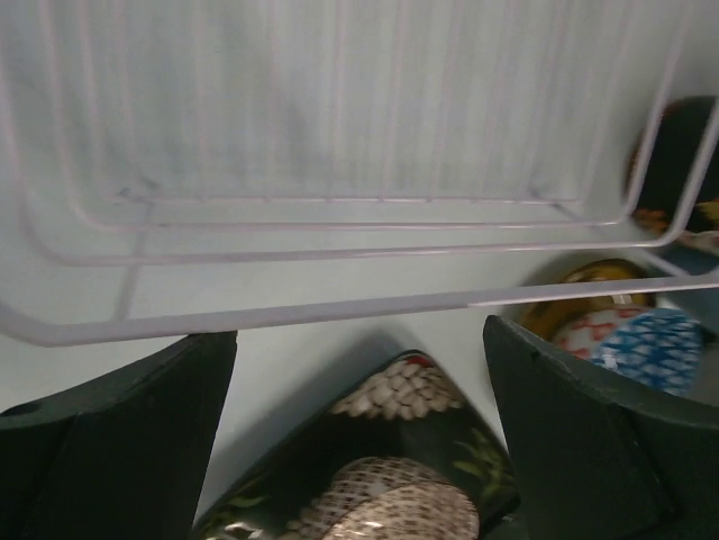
In a list sorted by increasing x-coordinate, would an object exactly at the image centre come before or after the blue bowl at column 640, row 343? Answer: Before.
To move the blue bowl at column 640, row 343 toward the middle of the image, do I slide it left or right? Answer: Left.
